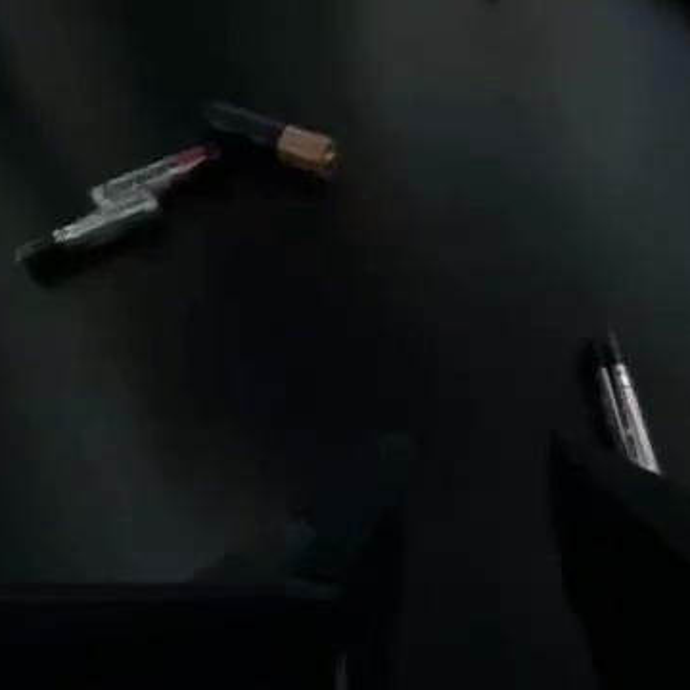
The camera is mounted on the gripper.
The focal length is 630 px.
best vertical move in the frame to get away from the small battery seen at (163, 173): down
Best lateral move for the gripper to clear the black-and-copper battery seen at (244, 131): right.
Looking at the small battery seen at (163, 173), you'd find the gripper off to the right in this shot.
